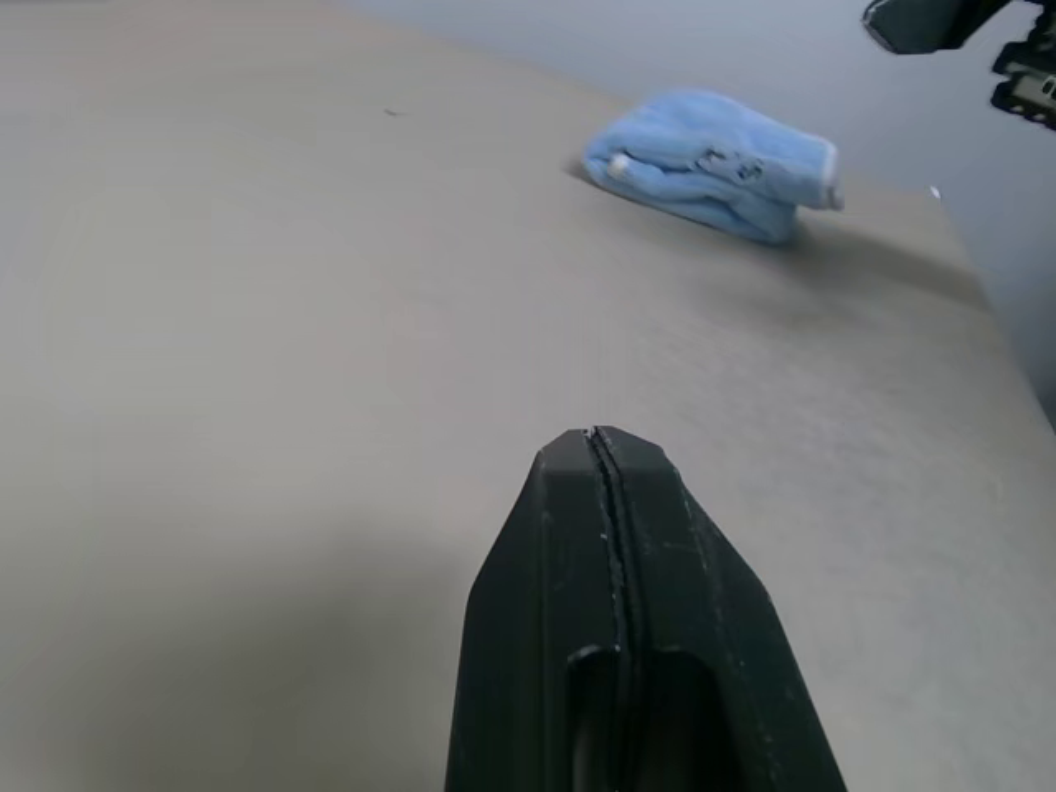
Query: Work out how long the towel is. Answer in inches. Answer in a sentence.
Result: Tip to tip, the towel measures about 6.3 inches.
